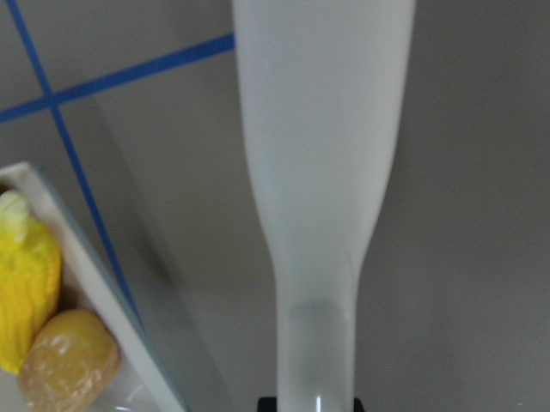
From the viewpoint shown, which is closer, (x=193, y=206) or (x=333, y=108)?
(x=333, y=108)

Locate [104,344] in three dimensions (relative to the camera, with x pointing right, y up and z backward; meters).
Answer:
(-0.132, -0.108, -0.306)

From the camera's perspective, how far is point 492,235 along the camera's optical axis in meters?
0.26

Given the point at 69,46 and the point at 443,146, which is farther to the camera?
the point at 69,46

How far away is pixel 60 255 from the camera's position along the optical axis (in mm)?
291

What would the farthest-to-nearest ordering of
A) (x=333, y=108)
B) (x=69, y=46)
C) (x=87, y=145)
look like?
1. (x=87, y=145)
2. (x=69, y=46)
3. (x=333, y=108)

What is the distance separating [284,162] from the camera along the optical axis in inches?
5.64

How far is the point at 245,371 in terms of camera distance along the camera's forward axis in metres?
0.38

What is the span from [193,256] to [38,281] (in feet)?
0.39

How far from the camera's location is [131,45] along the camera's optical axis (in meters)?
0.29

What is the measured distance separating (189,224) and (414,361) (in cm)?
21.3

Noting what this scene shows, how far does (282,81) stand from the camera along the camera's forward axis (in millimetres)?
136

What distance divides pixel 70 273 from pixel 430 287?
265 mm

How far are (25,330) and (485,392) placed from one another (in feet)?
1.14

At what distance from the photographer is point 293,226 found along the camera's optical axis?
148 millimetres

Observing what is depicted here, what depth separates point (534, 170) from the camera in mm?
233

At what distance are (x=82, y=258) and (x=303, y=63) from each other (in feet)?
0.78

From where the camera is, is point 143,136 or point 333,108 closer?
point 333,108

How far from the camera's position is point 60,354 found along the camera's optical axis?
0.29 meters

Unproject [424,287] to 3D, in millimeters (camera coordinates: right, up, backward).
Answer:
(106, -59, -285)

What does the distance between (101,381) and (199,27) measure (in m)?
0.27

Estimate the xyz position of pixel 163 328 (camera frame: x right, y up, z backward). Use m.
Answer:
(-0.113, -0.125, -0.401)

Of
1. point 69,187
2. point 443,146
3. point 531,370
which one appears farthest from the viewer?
point 69,187
